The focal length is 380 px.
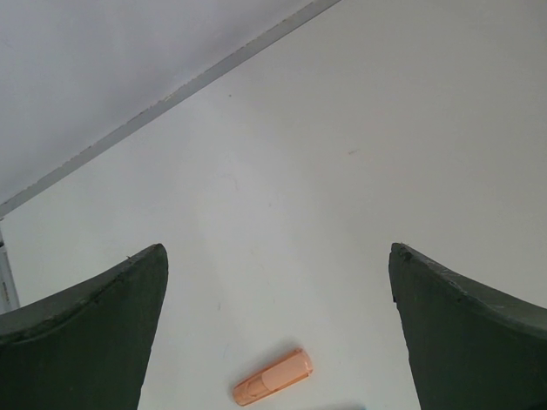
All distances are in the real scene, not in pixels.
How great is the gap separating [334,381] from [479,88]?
0.33 meters

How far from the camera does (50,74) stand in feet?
1.28

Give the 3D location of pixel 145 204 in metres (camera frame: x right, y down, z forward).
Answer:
(-0.155, -0.001, 0.458)

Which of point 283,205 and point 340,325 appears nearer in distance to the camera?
point 340,325

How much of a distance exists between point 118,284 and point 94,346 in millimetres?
18

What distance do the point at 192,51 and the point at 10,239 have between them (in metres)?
0.35

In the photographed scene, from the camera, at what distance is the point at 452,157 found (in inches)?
14.67

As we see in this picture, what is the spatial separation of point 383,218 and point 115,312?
316mm

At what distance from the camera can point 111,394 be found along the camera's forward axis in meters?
0.10

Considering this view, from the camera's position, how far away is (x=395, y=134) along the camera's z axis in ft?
1.29

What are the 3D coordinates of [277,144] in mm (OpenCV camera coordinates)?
(5, -69, 428)

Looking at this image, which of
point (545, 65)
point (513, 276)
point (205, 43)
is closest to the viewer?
point (513, 276)

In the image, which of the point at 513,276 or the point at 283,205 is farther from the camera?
the point at 283,205

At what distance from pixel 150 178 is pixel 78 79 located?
0.13 m

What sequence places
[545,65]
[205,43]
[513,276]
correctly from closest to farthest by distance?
1. [513,276]
2. [545,65]
3. [205,43]

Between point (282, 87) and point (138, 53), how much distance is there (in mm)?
165

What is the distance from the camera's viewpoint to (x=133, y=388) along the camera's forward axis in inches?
4.53

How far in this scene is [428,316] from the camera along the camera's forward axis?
108 millimetres

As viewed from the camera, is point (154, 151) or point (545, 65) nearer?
point (545, 65)

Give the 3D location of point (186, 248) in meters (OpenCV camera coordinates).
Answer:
(-0.099, 0.050, 0.430)

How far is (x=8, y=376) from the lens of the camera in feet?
0.21

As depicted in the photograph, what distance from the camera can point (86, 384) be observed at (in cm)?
8.9

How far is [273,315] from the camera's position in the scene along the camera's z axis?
386 millimetres
